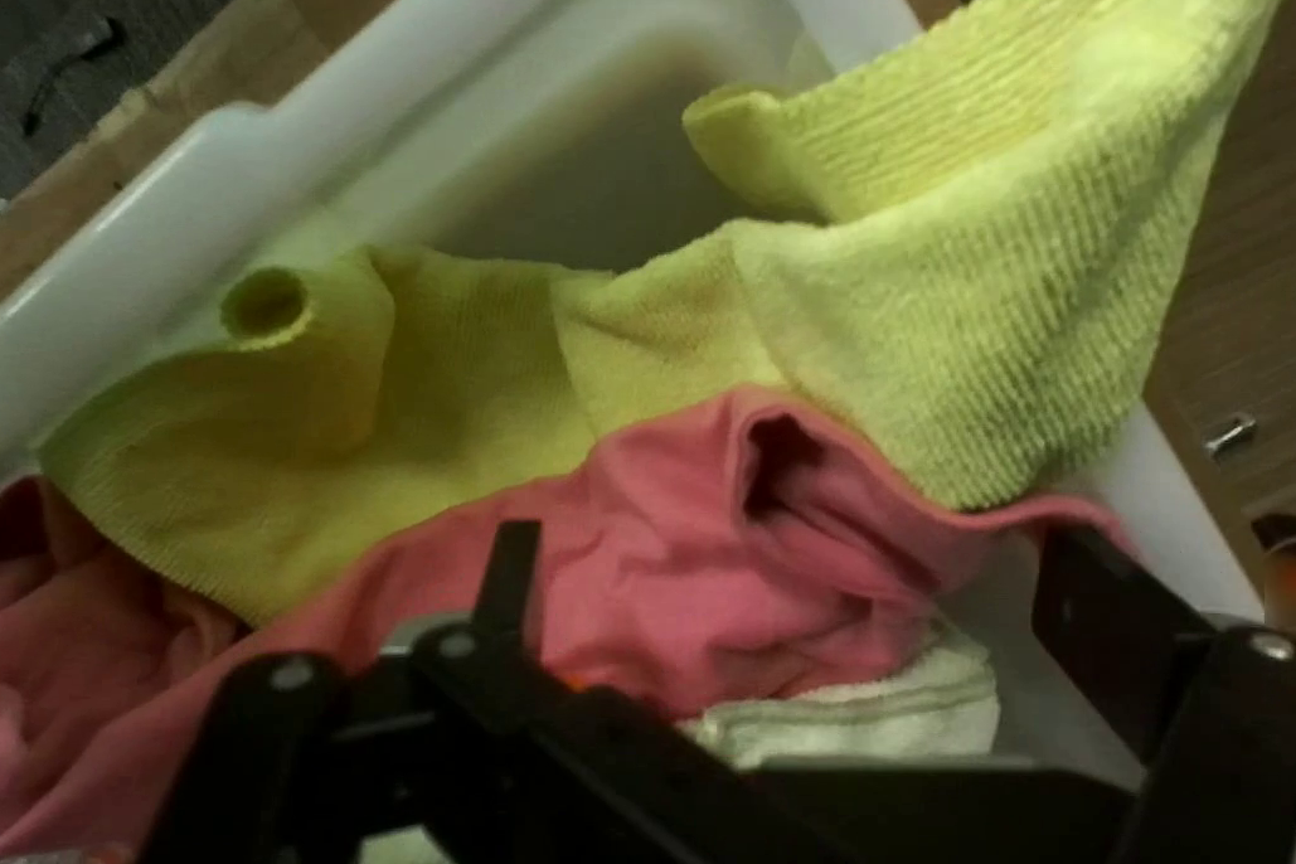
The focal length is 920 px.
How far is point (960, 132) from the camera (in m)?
0.130
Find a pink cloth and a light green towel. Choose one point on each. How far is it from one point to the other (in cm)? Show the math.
Pink cloth: pixel (786, 596), depth: about 20.5 cm
Light green towel: pixel (422, 375), depth: about 24.8 cm
Offset across the image: about 10.4 cm
Depth offset = 24.8 - 20.5 = 4.3 cm
Straight-line distance = sqrt(offset across the image^2 + depth offset^2) = sqrt(10.4^2 + 4.3^2) = 11.3 cm
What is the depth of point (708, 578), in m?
0.211
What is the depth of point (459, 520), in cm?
24.2
